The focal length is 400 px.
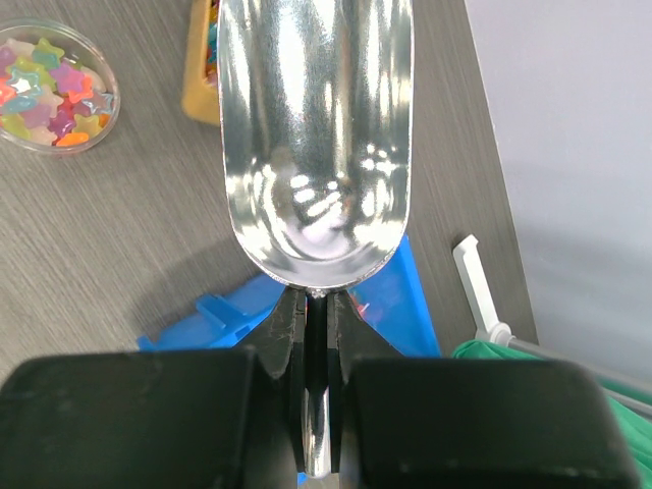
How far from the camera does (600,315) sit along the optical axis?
1.977 ft

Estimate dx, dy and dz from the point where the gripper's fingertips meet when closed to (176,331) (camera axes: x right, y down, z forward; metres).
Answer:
(-0.126, 0.057, 0.191)

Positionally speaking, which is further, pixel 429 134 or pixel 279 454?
pixel 429 134

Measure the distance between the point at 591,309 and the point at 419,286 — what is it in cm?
39.7

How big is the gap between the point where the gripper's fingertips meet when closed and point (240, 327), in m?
0.157

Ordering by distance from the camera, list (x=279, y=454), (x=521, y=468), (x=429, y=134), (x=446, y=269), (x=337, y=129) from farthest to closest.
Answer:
(x=446, y=269) → (x=429, y=134) → (x=337, y=129) → (x=279, y=454) → (x=521, y=468)

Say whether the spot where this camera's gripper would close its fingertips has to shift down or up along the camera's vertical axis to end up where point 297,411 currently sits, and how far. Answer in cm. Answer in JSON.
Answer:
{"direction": "down", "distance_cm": 1.8}

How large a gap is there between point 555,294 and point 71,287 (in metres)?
0.670

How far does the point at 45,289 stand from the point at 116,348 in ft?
0.248

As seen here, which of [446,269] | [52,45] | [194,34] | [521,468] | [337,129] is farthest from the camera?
[446,269]

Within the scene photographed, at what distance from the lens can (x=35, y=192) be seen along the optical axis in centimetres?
30.4

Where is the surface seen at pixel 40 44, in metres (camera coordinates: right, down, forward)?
(-0.204, -0.142, 0.281)

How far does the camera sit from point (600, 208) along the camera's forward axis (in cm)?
52.6

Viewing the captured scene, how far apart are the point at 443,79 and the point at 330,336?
51.3cm

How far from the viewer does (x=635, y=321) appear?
1.854 feet

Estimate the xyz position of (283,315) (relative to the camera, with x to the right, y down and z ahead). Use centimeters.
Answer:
(-1.2, 1.9, 10.6)

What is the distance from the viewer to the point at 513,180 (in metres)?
0.607

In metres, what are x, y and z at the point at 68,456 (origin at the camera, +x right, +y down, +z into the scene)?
(-0.019, 0.016, 0.029)

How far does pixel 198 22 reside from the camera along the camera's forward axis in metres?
0.329

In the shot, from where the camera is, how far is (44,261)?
12.26 inches

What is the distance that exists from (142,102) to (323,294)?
0.966ft

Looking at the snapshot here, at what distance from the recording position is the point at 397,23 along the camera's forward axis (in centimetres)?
11.8

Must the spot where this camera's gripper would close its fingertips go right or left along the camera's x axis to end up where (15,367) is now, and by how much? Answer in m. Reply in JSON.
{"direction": "left", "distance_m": 0.024}

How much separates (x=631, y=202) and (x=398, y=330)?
34.2 cm

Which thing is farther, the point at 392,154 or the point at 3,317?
the point at 3,317

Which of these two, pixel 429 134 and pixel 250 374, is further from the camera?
pixel 429 134

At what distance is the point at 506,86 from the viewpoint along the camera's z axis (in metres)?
0.543
